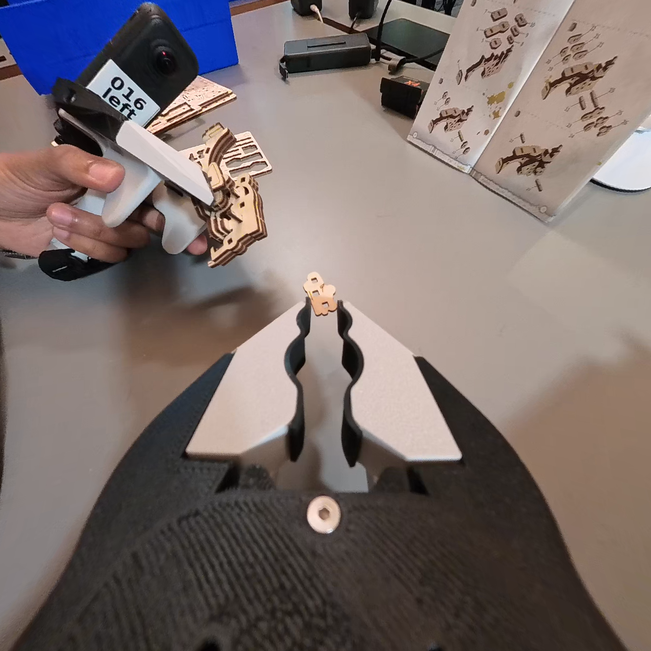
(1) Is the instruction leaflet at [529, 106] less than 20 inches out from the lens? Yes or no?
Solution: yes
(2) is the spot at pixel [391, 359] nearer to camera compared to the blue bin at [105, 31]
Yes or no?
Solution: yes
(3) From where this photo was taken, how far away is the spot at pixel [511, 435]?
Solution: 6.2 inches
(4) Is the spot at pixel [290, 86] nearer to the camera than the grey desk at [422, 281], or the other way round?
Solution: the grey desk at [422, 281]
